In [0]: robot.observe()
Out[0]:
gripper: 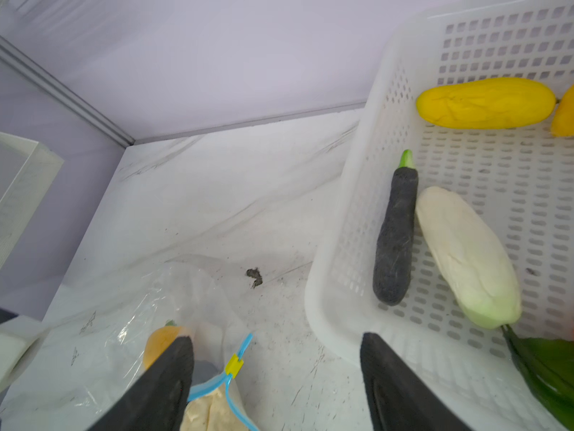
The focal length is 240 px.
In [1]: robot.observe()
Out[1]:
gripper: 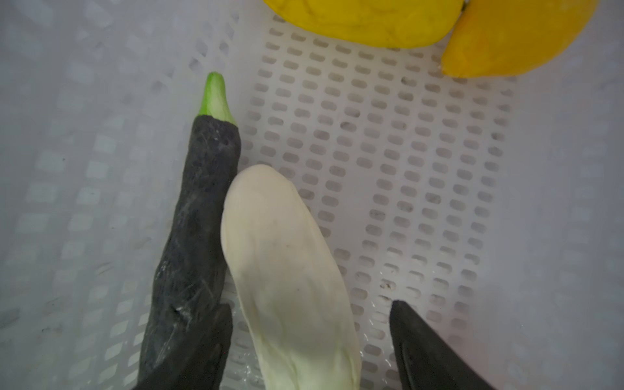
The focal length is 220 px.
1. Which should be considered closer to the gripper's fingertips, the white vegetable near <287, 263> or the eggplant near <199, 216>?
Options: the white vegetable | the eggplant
the white vegetable
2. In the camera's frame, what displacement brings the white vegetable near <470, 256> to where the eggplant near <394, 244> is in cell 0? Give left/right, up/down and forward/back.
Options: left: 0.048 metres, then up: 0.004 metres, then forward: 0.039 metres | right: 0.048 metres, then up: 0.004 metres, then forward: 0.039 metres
left: 0.048 metres, then up: 0.004 metres, then forward: 0.039 metres
